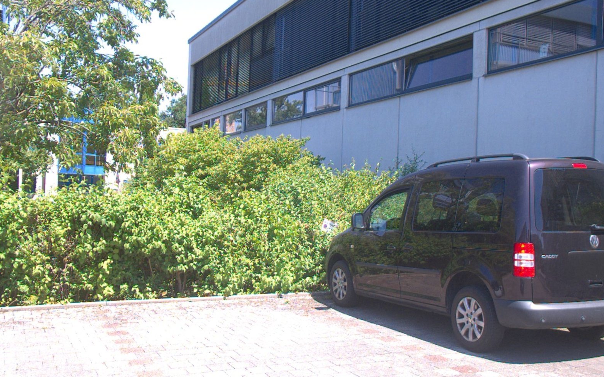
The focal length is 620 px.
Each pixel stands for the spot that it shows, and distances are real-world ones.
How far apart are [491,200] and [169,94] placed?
7370mm

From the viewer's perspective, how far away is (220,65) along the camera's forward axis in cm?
2971

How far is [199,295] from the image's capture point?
8870 mm

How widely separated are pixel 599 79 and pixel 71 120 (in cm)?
898

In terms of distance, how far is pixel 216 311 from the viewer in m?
7.83

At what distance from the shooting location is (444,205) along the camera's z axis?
6.60 meters

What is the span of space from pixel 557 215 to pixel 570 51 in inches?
264

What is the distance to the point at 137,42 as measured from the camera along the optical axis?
13.0 m

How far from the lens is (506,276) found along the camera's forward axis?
18.9 ft

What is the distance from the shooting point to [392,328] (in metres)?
7.18

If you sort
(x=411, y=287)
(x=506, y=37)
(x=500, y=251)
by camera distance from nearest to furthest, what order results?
1. (x=500, y=251)
2. (x=411, y=287)
3. (x=506, y=37)

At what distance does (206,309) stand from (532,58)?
8.53 m

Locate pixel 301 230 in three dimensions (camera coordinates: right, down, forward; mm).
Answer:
(-8, 617, 9532)

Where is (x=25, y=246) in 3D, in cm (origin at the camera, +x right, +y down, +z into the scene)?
(-344, 68, 766)

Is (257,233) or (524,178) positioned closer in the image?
(524,178)

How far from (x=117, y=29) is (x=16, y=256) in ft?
16.1

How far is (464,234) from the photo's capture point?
639 cm

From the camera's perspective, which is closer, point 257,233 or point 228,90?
point 257,233

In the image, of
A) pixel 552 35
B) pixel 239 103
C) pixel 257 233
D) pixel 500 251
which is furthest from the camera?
pixel 239 103

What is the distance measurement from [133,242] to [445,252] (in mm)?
4037

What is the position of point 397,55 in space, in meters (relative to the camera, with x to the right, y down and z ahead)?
(2.45, -3.26, 16.01)

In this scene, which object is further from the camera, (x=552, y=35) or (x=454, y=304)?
(x=552, y=35)

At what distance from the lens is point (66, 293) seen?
8.21 m
